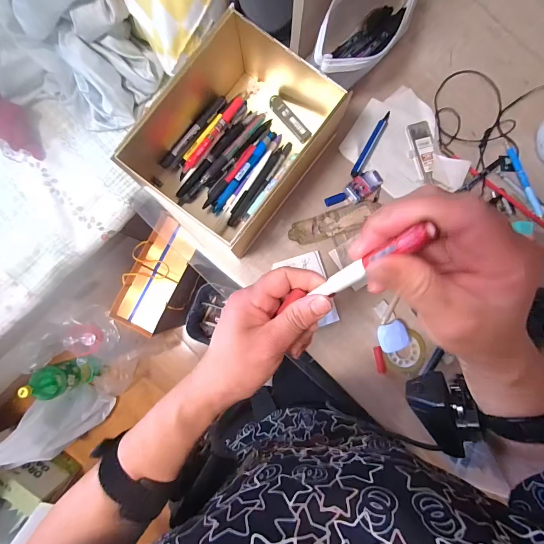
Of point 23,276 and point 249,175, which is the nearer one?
point 249,175

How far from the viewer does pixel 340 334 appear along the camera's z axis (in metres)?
0.466

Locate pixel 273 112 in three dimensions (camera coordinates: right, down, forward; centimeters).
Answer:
(0.3, -23.8, 47.6)

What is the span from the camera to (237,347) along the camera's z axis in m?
0.220

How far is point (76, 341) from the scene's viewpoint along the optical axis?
0.875 metres

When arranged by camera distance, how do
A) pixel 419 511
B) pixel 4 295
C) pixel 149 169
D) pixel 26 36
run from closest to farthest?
pixel 419 511 < pixel 149 169 < pixel 26 36 < pixel 4 295

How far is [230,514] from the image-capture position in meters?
0.181

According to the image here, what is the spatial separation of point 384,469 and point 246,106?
0.481 metres

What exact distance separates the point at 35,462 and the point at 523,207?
4.721 feet

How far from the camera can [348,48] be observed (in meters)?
0.452

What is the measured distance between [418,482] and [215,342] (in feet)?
0.507

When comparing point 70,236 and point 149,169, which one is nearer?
point 149,169

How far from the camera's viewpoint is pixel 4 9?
0.650m

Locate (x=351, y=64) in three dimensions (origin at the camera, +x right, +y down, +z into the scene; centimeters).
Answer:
(10.0, -26.3, 40.3)

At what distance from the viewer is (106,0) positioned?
2.178 ft

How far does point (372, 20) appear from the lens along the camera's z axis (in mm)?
461

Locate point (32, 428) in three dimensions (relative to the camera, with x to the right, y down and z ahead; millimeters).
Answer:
(-742, 485, 963)

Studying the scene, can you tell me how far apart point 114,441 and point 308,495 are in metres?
0.159

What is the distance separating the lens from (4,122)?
77.1 centimetres

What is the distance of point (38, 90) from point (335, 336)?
885mm

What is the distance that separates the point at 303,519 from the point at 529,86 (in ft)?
2.136

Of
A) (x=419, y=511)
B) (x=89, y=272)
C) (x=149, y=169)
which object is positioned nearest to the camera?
(x=419, y=511)

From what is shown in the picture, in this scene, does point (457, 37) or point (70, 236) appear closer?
point (457, 37)
